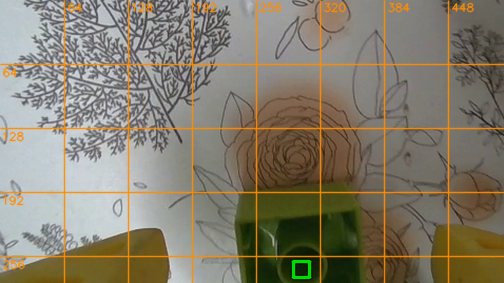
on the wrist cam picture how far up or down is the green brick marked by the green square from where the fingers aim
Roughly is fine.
down: 2 cm

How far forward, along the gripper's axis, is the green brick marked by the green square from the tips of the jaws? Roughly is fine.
1 cm

